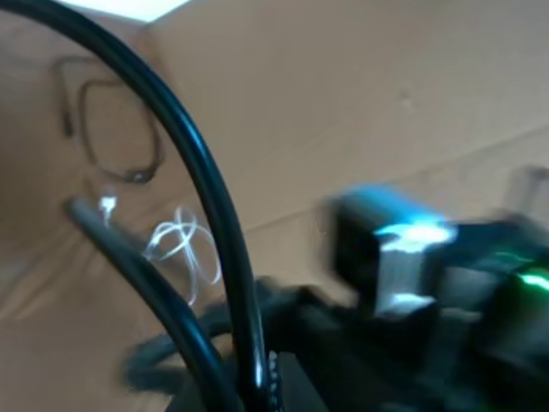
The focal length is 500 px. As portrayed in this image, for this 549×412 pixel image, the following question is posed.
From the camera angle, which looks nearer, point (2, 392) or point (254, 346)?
point (254, 346)

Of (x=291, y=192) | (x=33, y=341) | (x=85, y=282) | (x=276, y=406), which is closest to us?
(x=276, y=406)

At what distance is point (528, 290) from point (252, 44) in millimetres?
705

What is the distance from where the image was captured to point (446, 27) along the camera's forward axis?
771mm

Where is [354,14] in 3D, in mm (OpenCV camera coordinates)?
(127, -302, 799)

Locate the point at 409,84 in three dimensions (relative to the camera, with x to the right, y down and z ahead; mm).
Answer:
(211, -191, 801)

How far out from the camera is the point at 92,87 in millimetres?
670

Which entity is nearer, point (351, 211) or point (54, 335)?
point (351, 211)

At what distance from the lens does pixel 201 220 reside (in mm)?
835

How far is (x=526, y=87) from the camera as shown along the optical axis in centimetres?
76.1

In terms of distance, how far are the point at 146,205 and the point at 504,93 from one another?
55.8 centimetres

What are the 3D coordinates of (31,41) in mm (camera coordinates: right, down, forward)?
(-293, -199, 588)

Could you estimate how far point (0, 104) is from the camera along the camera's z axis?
0.514 meters

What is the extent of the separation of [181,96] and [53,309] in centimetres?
50.6

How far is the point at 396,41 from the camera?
0.792m

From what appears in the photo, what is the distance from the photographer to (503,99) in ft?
2.533

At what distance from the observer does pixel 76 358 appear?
1.647 ft

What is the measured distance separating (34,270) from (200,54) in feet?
1.704

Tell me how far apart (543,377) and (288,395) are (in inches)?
8.51

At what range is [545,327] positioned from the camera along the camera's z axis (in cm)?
23.7

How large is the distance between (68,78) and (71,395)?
0.386m

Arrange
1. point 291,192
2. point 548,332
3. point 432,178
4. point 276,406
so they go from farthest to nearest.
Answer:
1. point 291,192
2. point 432,178
3. point 548,332
4. point 276,406

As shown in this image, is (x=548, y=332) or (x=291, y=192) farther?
(x=291, y=192)
